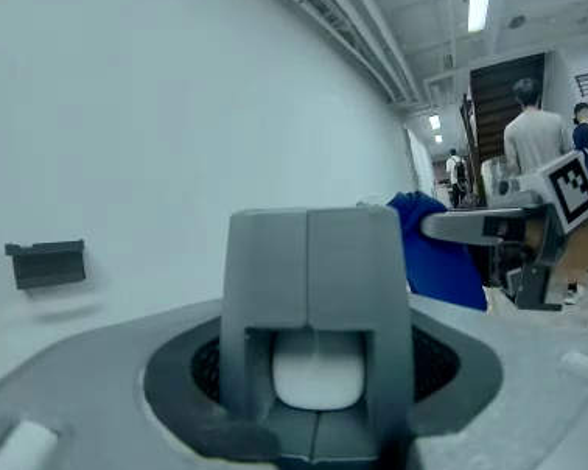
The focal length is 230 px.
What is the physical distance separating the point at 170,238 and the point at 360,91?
229.7cm

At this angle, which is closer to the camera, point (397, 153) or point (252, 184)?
point (252, 184)

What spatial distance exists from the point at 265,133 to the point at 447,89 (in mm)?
3452

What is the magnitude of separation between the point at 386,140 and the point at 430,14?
1.55m

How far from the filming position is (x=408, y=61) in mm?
2270

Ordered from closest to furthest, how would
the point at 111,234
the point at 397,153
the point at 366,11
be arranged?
the point at 111,234
the point at 366,11
the point at 397,153

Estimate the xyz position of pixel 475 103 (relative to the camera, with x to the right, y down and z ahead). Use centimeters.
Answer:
(288.9, -196.2, 268.1)

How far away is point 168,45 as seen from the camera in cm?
61.0

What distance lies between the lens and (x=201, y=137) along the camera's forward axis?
75.3cm

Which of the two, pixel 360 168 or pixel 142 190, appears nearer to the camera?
pixel 142 190

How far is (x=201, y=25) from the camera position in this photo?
69.5cm

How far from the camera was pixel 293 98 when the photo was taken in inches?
46.22

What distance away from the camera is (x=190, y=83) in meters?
0.70

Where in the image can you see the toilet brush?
[321,377]

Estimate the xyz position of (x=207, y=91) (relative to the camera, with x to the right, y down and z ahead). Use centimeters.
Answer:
(-34.1, -51.9, 75.6)

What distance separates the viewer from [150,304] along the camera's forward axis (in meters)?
0.63

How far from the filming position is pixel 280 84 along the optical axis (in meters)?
1.09

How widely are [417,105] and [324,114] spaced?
262.0cm
